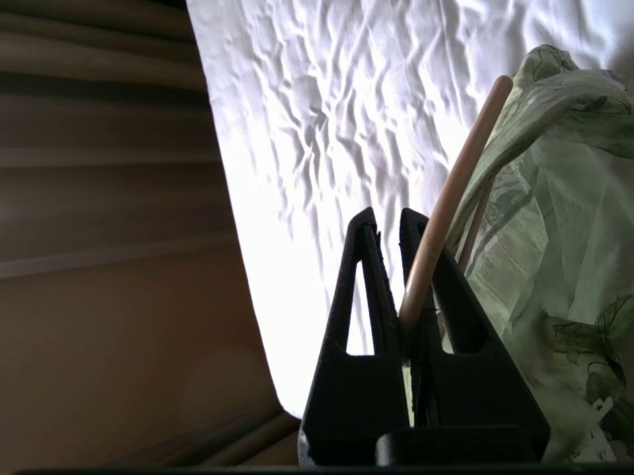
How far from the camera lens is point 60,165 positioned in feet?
4.907

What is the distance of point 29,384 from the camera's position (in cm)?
141.7

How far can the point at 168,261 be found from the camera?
5.561ft

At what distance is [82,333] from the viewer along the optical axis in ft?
5.033

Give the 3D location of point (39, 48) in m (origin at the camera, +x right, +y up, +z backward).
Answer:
(-0.776, 0.533, -1.270)

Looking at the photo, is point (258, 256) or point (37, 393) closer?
point (258, 256)

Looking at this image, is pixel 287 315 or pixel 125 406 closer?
pixel 287 315

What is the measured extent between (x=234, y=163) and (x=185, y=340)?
3.561ft

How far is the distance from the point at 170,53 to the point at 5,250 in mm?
820

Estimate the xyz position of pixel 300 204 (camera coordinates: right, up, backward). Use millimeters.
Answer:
(-26, 54, -727)

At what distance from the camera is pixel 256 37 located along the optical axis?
29.19 inches

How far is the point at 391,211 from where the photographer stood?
0.579 meters

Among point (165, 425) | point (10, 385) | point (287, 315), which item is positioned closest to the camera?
point (287, 315)

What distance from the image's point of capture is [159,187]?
1.671 meters

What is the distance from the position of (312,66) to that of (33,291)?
4.225 ft

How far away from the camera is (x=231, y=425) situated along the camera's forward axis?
181.7 cm

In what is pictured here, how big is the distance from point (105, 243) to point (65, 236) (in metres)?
0.124

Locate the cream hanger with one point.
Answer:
(452, 190)
